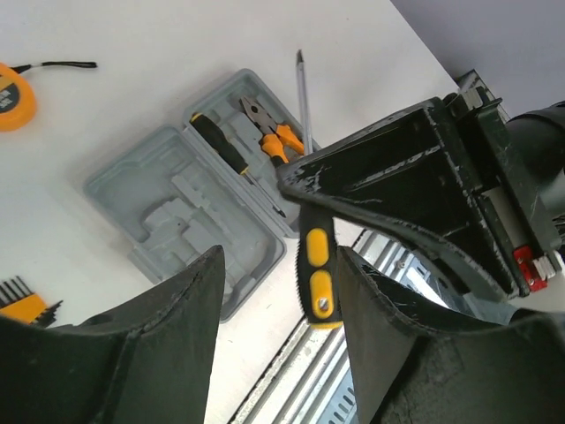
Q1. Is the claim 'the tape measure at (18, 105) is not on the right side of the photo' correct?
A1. yes

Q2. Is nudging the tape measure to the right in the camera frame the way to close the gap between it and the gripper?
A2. yes

